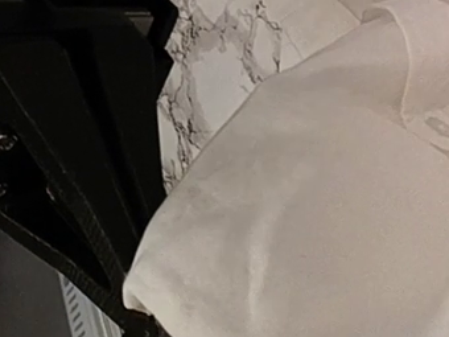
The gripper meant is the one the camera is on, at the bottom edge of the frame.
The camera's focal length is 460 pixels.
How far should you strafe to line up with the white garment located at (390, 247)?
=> right by 4.4 centimeters
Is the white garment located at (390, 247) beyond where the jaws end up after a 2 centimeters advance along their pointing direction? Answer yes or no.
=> no
